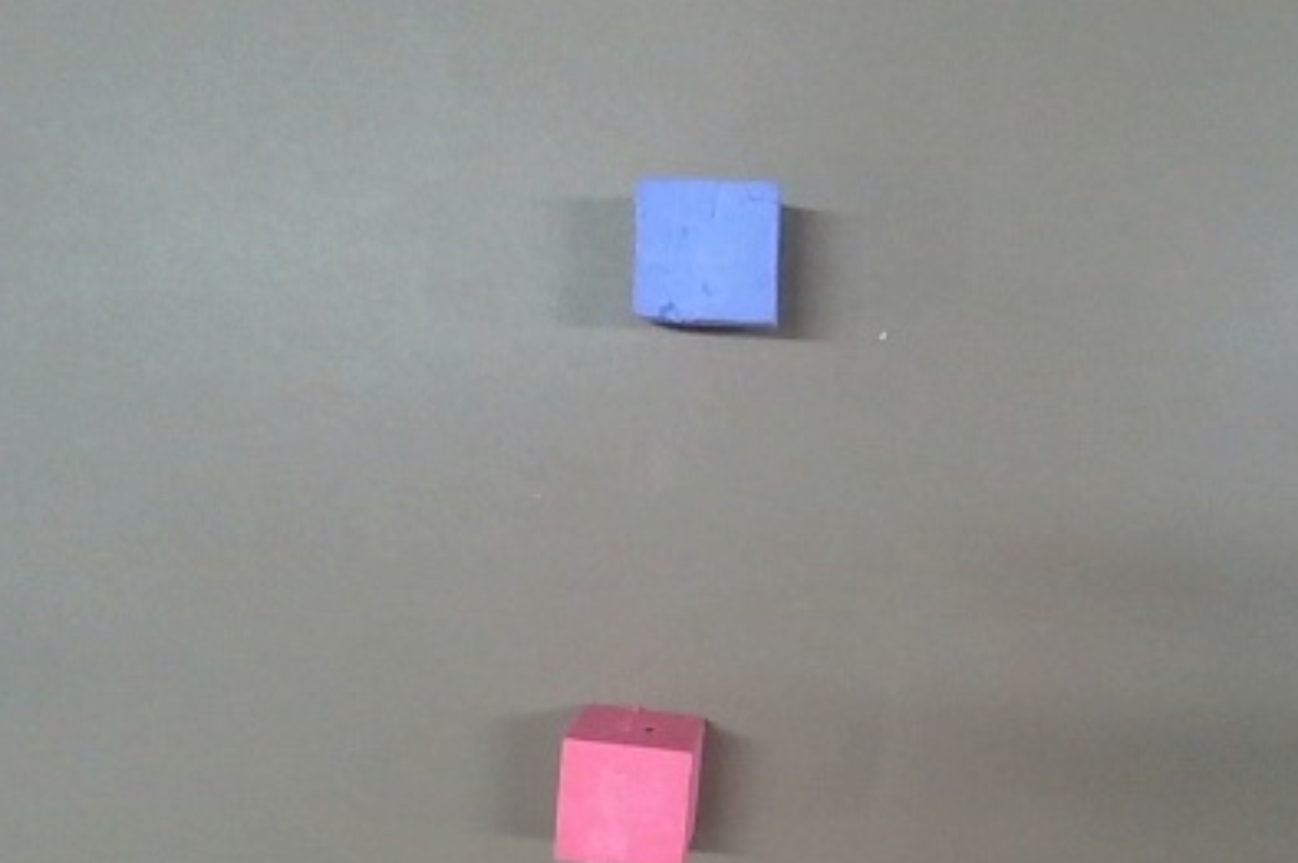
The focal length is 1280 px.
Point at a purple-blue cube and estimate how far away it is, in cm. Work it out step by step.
Position in the image: (706, 232)
Endpoints: (703, 322), (709, 181)
Apparent size = √((709 − 703)² + (322 − 181)²) = 141 px
Physical size ≈ 6.0 cm
Depth = focal length × physical size ÷ apparent size = 1280 × 6.0 ÷ 141 = 54.5 cm
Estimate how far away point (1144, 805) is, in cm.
64.4
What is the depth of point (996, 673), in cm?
63.3
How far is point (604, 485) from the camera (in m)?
0.618
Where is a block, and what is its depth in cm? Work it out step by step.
Position in the image: (630, 759)
Endpoints: (561, 780), (695, 797)
Apparent size = √((695 − 561)² + (797 − 780)²) = 135 px
Physical size ≈ 6.2 cm
Depth = focal length × physical size ÷ apparent size = 1280 × 6.2 ÷ 135 = 58.8 cm
